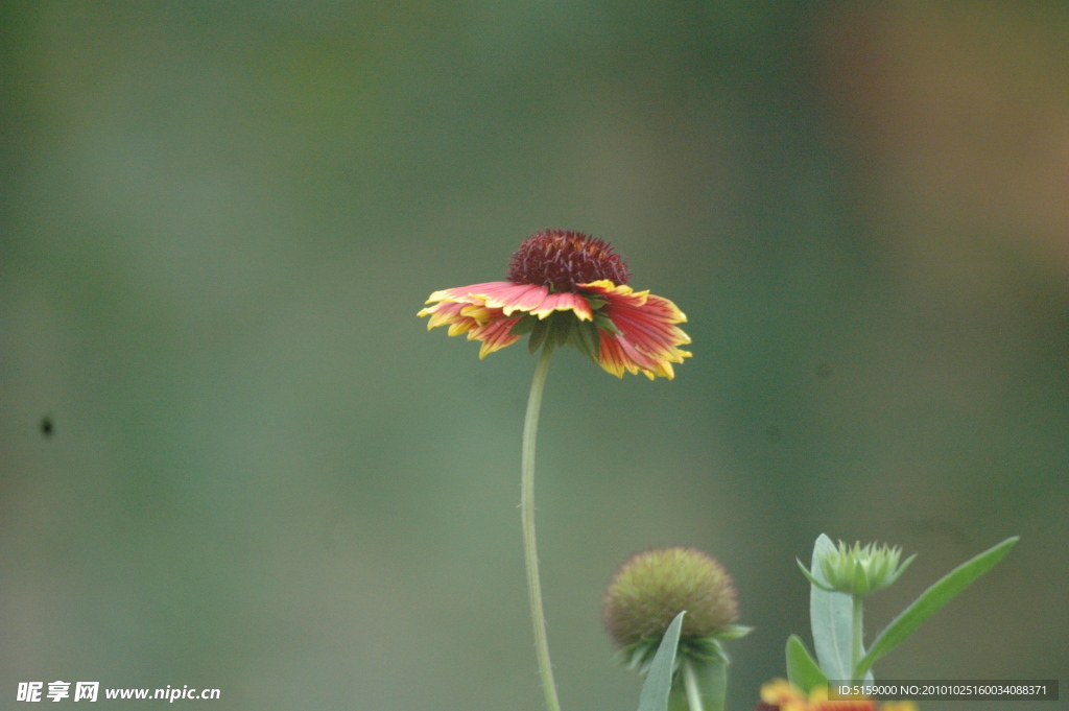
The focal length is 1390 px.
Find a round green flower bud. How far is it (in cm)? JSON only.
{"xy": [669, 596], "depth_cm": 28.6}
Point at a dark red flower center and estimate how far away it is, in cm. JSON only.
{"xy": [566, 261], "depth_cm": 29.8}
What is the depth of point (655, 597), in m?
0.288
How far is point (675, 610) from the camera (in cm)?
28.4
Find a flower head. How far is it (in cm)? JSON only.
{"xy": [567, 307], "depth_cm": 27.7}
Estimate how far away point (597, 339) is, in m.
0.300
